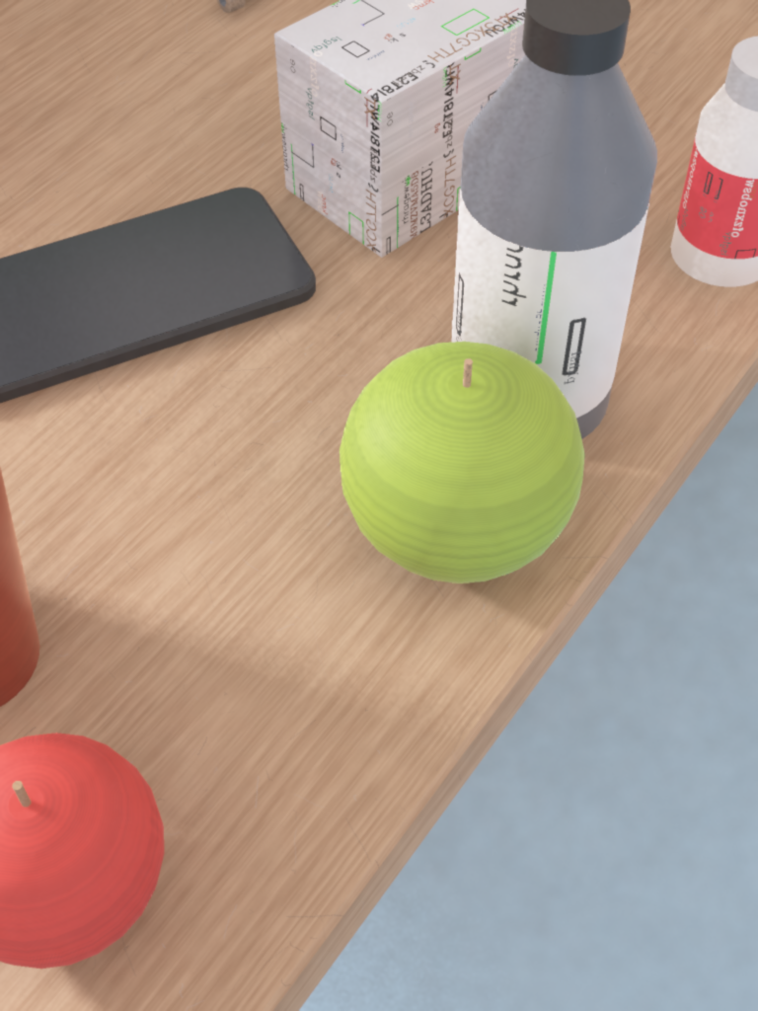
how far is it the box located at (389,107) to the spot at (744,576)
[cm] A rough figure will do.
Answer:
94
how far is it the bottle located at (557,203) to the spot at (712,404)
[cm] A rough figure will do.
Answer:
14
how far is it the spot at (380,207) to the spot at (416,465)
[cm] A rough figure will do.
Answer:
17
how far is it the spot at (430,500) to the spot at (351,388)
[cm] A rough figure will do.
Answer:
12
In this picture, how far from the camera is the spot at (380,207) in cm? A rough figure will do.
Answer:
52
